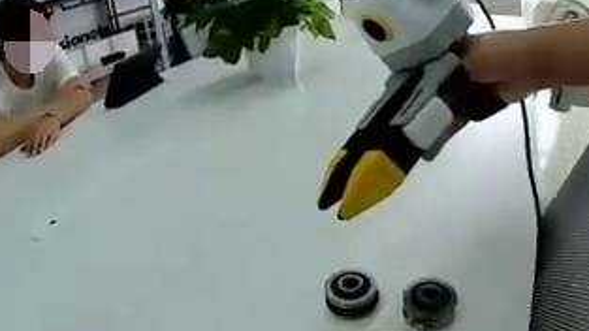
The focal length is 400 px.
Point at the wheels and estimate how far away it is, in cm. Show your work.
Location: (350, 294)
Edge pixels: (325, 298), (377, 290)
Apparent size = √((377 - 325)² + (298 - 290)²) = 53 px
Physical size ≈ 4.1 cm
Distance from the camera = focal length · physical size / apparent size = 400 · 4.1 / 53 = 30.9 cm
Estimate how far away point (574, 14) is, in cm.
75.9
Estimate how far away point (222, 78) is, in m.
1.043
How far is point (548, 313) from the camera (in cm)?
27.8
